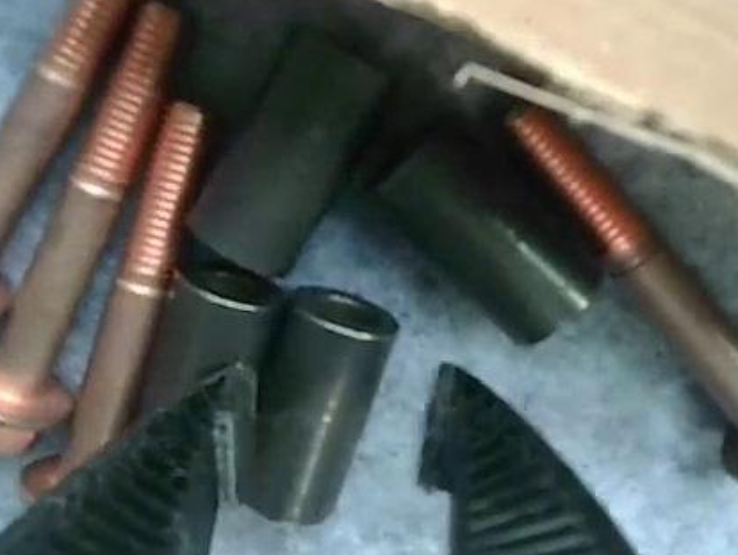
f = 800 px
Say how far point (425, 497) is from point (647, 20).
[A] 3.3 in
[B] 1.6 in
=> [A]
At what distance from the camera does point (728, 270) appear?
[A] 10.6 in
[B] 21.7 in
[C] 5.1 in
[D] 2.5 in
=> [C]
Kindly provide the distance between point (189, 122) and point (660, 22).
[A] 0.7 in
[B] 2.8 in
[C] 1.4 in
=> [B]
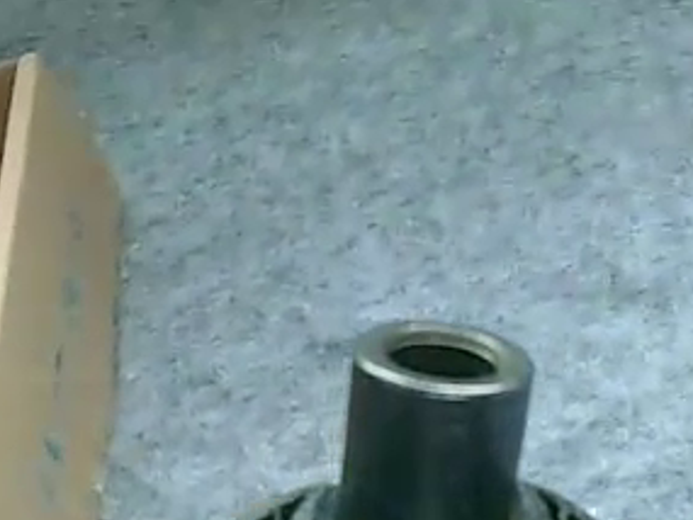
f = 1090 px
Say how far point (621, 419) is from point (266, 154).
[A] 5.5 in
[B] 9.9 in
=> [A]
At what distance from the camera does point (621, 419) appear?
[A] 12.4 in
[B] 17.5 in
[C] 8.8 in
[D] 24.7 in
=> [C]
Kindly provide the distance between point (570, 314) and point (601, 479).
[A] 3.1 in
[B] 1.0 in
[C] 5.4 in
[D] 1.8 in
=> [D]
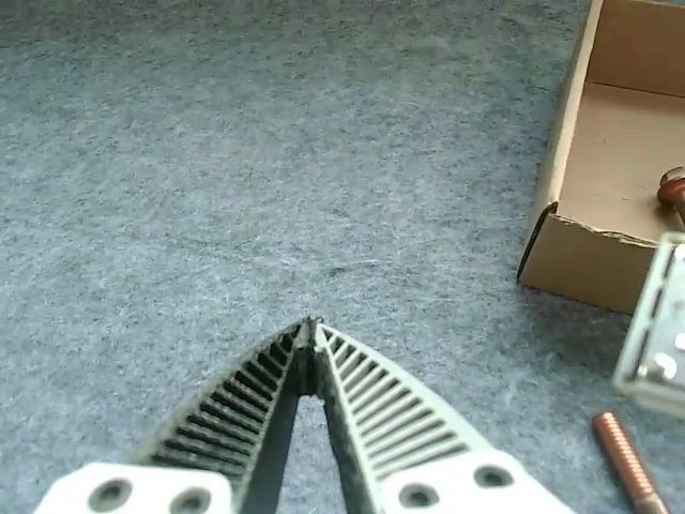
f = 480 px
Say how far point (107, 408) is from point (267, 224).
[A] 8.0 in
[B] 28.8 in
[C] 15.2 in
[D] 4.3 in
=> [D]
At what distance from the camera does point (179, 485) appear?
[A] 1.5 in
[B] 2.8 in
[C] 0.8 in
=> [B]
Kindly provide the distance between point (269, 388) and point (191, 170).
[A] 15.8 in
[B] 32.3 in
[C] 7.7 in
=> [C]
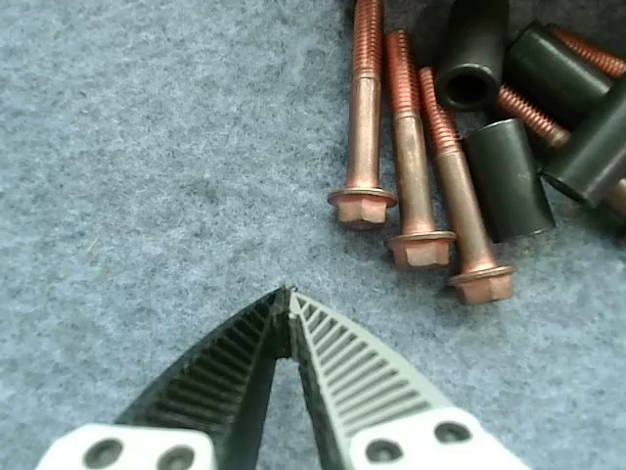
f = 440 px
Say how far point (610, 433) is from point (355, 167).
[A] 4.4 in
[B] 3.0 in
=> [A]
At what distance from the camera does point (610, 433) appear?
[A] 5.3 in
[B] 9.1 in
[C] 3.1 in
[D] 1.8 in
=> [A]
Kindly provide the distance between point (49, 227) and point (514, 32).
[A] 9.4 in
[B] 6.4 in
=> [B]
